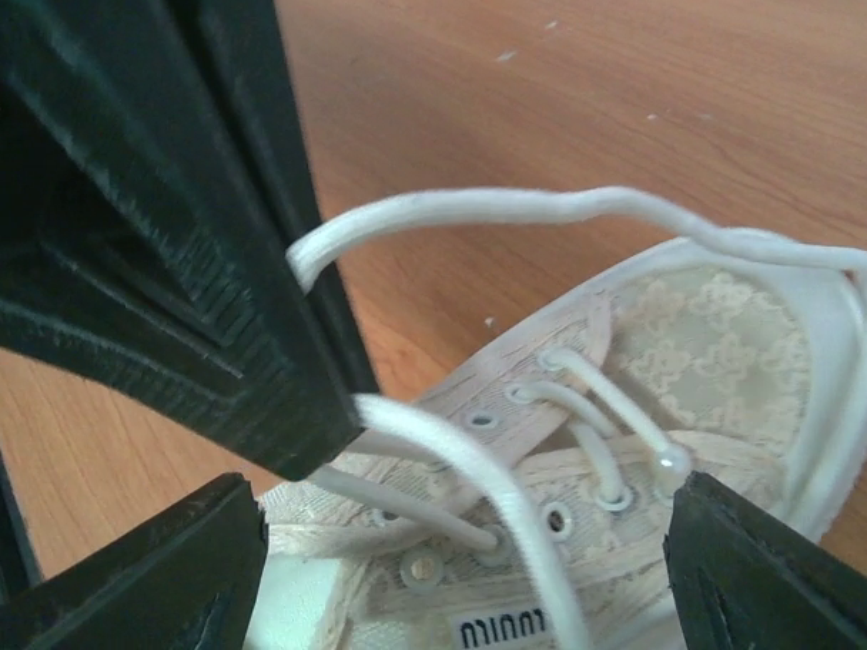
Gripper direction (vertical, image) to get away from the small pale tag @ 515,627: up.
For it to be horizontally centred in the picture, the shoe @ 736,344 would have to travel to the left.
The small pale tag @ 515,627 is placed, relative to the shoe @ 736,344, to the left in this shot.
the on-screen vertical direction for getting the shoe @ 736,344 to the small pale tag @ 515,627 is down
